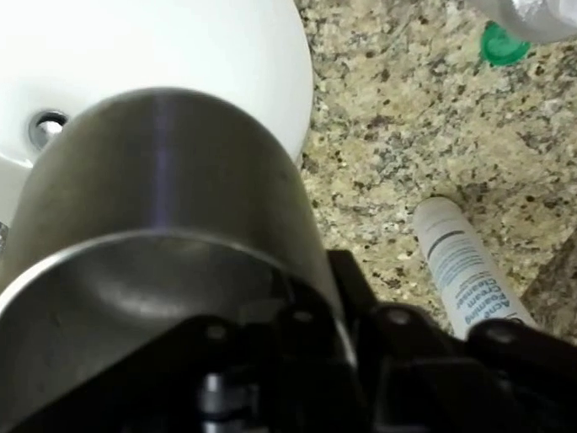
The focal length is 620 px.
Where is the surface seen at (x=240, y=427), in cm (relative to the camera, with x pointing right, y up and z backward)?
(-0.9, -4.0, -11.8)

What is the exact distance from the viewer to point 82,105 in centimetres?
46.7

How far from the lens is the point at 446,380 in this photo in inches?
4.05

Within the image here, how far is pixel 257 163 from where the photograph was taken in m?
0.163

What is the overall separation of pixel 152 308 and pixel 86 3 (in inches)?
11.78

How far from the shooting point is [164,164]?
14.7cm

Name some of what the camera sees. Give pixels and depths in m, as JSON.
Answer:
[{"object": "cup", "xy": [166, 176], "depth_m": 0.143}, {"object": "white oval sink", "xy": [6, 13], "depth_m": 0.424}]

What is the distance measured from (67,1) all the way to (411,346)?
1.295 ft

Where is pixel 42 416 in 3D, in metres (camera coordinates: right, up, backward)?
(-0.038, -0.031, -0.091)

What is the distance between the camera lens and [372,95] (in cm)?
46.8

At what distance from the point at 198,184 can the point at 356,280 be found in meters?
0.045

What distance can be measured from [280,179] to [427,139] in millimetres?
344

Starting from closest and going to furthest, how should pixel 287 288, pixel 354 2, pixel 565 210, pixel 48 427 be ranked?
pixel 48 427, pixel 287 288, pixel 354 2, pixel 565 210

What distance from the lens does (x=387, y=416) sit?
0.383ft

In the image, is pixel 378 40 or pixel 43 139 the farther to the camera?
pixel 43 139

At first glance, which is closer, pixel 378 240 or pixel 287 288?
pixel 287 288

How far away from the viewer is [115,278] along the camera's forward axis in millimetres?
203

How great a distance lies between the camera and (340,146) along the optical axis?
0.489 m
